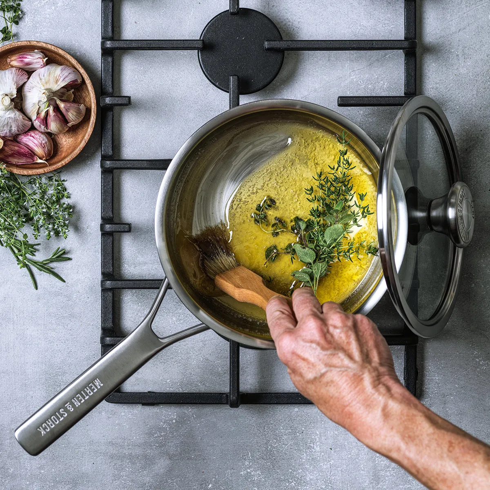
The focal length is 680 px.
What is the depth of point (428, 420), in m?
0.408
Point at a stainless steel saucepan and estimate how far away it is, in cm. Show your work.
Location: (185, 217)
Opposite edges: (32, 453), (326, 108)
Apparent size = sqrt((326 - 32)^2 + (453 - 108)^2) = 453 px
True size: about 37.2 cm
Distance from the camera = focal length * true size / apparent size = 680 * 37.2 / 453 = 55.8 cm
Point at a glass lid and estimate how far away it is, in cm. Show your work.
Location: (426, 215)
Opposite edges: (420, 95), (426, 336)
Apparent size = sqrt((426 - 420)^2 + (336 - 95)^2) = 241 px
True size: about 18.5 cm
Distance from the camera = focal length * true size / apparent size = 680 * 18.5 / 241 = 52.2 cm
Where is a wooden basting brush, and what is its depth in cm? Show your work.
Location: (230, 268)
Opposite edges: (199, 233), (265, 308)
Apparent size = sqrt((265 - 199)^2 + (308 - 233)^2) = 100 px
True size: about 8.3 cm
Distance from the camera = focal length * true size / apparent size = 680 * 8.3 / 100 = 56.4 cm
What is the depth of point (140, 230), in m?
0.604
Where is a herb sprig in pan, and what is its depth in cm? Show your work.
Location: (322, 223)
Opposite edges: (293, 276), (348, 141)
Apparent size = sqrt((348 - 293)^2 + (276 - 141)^2) = 146 px
True size: about 11.9 cm
Distance from the camera = focal length * true size / apparent size = 680 * 11.9 / 146 = 55.4 cm
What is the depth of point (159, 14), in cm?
59.5
